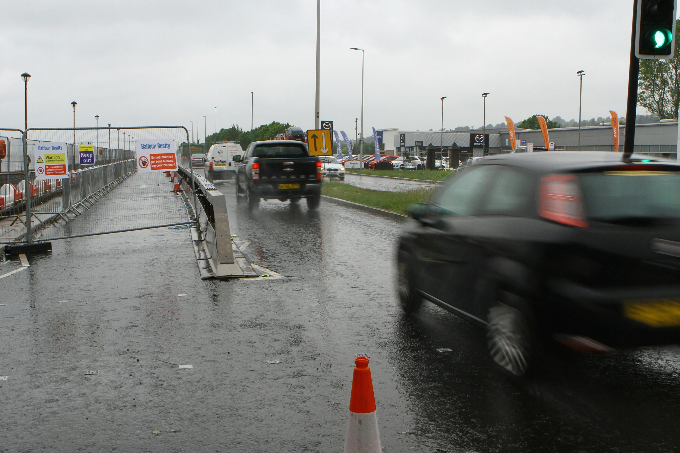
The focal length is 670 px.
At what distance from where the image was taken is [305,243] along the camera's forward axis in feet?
40.4

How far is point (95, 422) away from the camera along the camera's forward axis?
13.4ft

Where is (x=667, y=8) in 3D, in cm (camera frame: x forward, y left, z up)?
(769, -372, 247)

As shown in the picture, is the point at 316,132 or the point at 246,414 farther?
the point at 316,132

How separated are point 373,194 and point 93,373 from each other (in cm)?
1859

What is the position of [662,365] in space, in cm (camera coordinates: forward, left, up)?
(511, -243, -104)

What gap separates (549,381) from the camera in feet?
15.5

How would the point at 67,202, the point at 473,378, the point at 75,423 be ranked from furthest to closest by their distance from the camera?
the point at 67,202
the point at 473,378
the point at 75,423

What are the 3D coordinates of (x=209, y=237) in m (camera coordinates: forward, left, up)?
(10.99, 2.14, -0.18)

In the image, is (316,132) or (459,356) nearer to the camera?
(459,356)

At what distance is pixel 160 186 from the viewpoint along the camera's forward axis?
28930 millimetres

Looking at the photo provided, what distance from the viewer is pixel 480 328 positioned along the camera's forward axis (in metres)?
5.83

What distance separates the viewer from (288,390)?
4606mm

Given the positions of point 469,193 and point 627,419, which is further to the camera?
point 469,193

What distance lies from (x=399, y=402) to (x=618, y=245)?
168cm

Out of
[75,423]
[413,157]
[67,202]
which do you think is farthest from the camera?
[413,157]

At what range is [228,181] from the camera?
39884 mm

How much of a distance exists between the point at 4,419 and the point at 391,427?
2375mm

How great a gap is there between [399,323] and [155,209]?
1341 centimetres

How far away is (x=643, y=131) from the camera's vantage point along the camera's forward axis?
6734 centimetres

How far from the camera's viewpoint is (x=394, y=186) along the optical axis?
3248 cm

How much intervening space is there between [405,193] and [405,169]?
130 ft

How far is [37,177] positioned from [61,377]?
9.78 metres
